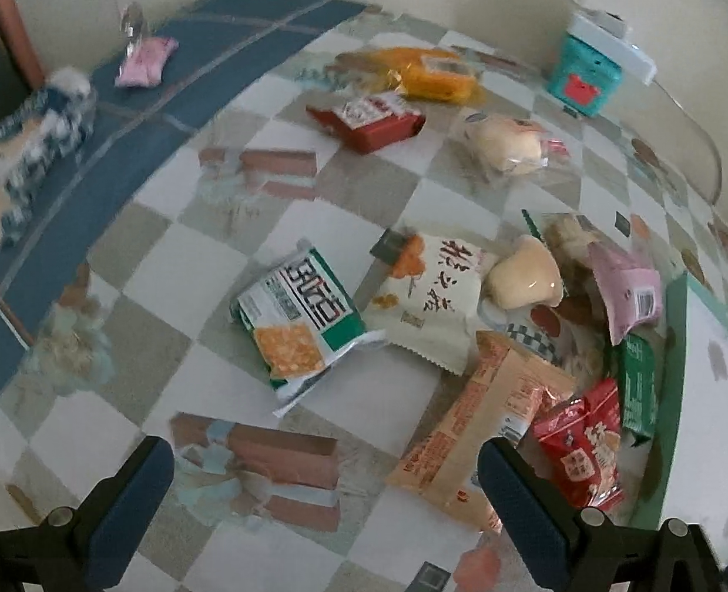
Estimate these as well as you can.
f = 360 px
Prompt: how far past the point at (27,271) is the point at (392,64), depth-wise
Roughly is fine.
Response: 0.08 m.

Prompt: Is the point at (466,442) or is the point at (35,280) the farther one from the camera?
Response: The point at (35,280).

Prompt: Could you work out the distance between the point at (370,439) and the point at (392,64)? Roughly is fine.
Response: 0.30 m.

Prompt: Tell me the distance from the viewpoint to the point at (121,277). Roughly is fine.
Response: 0.20 m.

Prompt: Next, the distance between the point at (195,384) and the point at (466,442). Roughly is fine.
Response: 0.15 m.

Prompt: I'd like the distance from the camera to the point at (195,384). Roughly is fine.
Response: 0.18 m.

